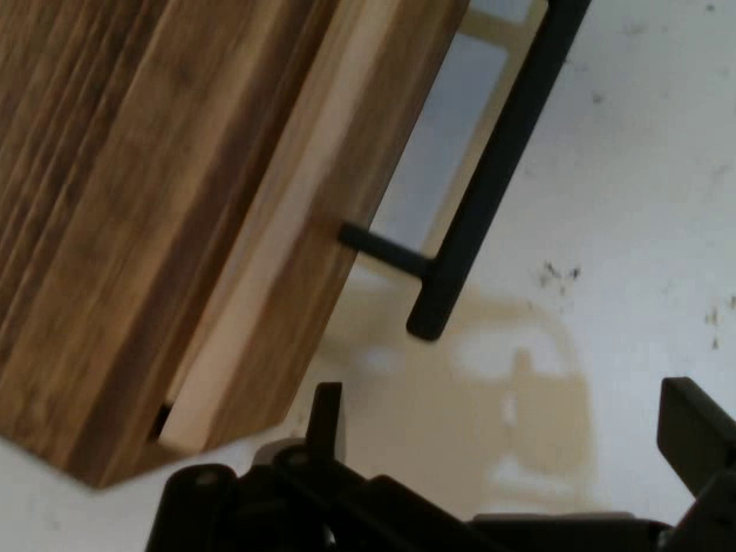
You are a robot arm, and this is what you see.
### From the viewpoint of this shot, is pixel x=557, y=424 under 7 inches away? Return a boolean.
false

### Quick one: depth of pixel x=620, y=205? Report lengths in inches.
13.5 inches

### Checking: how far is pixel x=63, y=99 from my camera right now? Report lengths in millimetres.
242 millimetres

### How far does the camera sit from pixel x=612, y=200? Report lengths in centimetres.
34.3 centimetres

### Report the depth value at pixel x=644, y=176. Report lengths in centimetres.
34.1 centimetres

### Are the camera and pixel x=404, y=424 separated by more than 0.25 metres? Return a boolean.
true

